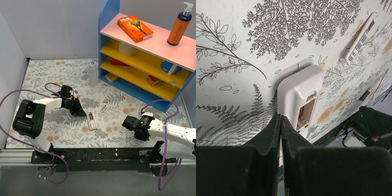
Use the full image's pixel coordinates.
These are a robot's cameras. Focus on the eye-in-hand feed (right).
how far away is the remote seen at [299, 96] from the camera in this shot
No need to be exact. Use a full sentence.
Looking through the camera, the remote seen at [299, 96] is about 132 millimeters away.
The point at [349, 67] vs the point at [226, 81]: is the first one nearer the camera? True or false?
False.
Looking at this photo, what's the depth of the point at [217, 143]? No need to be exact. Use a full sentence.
The estimated depth of the point at [217, 143] from the camera is 132 millimeters.
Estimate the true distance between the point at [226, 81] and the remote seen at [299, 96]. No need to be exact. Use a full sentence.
The real-world distance between the point at [226, 81] and the remote seen at [299, 96] is approximately 58 millimeters.
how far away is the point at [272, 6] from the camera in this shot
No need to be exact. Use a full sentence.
The range from the camera to the point at [272, 6] is 90 millimeters.
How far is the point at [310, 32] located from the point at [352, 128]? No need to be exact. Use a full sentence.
distance from the point at [310, 32] to the point at [352, 128] is roughly 484 millimeters
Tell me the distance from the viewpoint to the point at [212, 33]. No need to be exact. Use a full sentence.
The camera depth at the point at [212, 33] is 76 millimeters.
